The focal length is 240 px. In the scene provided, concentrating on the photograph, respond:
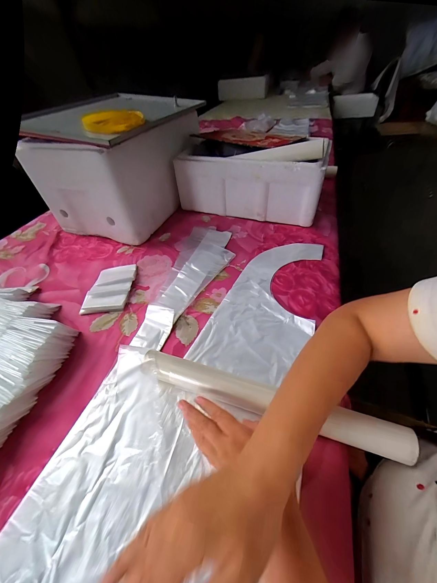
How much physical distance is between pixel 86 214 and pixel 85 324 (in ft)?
0.97

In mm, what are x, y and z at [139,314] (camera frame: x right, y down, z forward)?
(-156, 45, 466)

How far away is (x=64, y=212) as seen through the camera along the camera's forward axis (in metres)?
0.61

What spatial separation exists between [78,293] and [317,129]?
157.8cm

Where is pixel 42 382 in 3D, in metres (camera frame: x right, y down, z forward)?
(-0.273, 0.141, 0.366)

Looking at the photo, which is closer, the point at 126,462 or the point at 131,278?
the point at 126,462

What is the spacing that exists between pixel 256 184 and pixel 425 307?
18.75 inches

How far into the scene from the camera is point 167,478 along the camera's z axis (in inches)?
11.29

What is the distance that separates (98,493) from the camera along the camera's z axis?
0.28 meters

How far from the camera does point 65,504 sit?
276mm

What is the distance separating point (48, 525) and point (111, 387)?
0.15 metres

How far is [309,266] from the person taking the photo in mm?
534

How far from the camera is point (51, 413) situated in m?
0.35

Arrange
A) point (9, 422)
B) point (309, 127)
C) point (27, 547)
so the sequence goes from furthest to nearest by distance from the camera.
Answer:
point (309, 127) → point (9, 422) → point (27, 547)

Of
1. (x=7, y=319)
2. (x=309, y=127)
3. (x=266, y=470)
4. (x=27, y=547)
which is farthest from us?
(x=309, y=127)

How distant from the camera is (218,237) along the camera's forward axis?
24.20 inches

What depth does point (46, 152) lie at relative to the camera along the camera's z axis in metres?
0.47

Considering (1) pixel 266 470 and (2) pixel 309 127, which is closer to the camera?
(1) pixel 266 470

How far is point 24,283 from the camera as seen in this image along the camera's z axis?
0.54 meters

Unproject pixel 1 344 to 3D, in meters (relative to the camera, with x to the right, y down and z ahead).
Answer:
(-0.344, 0.084, 0.374)

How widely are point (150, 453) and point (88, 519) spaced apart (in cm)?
8.6

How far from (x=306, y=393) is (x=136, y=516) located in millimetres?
241

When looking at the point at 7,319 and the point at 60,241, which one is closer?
the point at 7,319
